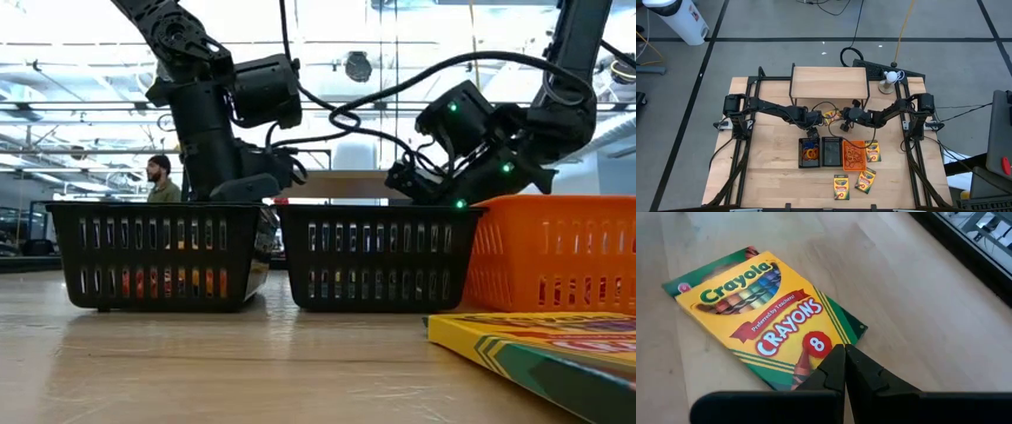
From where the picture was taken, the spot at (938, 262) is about 23.3 cm away.
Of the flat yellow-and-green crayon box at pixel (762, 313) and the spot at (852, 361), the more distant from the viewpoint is the flat yellow-and-green crayon box at pixel (762, 313).
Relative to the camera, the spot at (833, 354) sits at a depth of 9.0 cm.
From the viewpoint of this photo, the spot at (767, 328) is 11.4 cm away.
